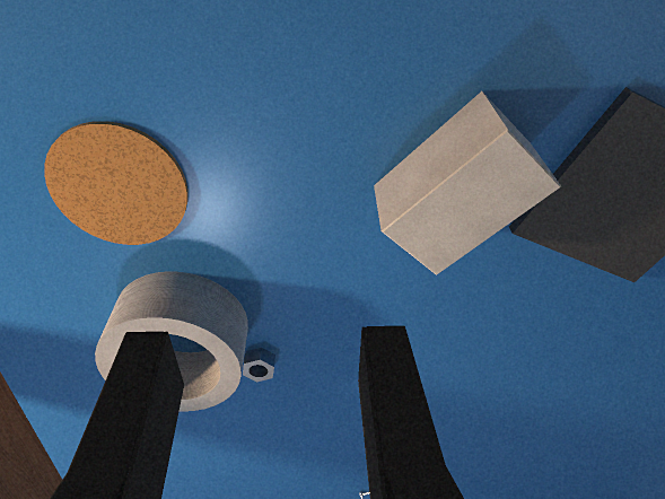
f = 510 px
**Question:** quick check: the box at (462, 185) or the tile at (627, 190) closer to cam?
**Answer:** box

**Question:** Which has the lower depth value, the nut at (259, 369) or the coaster at (116, 183)?
**Answer:** coaster

**Question:** The surface at (647, 79) and the surface at (502, 327): which of them is farther from the lens?
**Answer:** surface at (502, 327)

